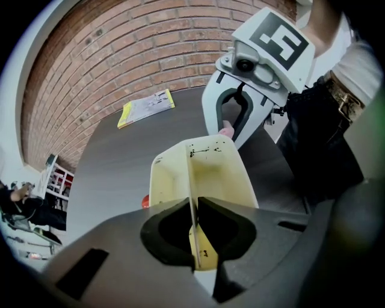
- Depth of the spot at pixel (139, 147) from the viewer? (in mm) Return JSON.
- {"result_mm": 252}
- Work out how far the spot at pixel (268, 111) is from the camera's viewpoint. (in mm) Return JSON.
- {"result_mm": 94}
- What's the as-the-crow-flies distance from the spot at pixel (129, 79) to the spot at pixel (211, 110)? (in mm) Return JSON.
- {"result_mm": 525}
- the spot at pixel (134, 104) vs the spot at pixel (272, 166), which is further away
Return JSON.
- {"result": "spot at pixel (134, 104)"}
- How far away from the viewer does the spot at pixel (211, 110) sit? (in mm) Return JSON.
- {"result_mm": 110}
